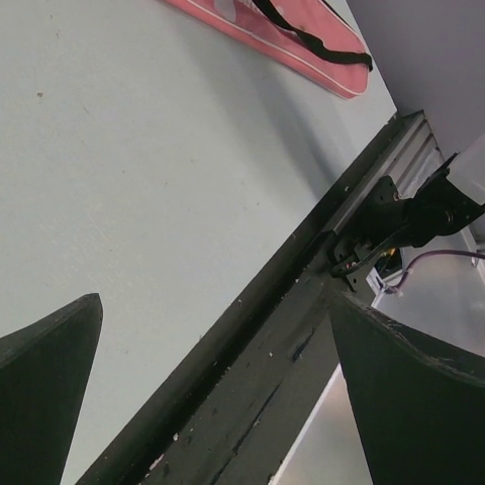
Quick sanity check: is the pink cover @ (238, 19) closer than 10 inches to the end effector tips?
No.
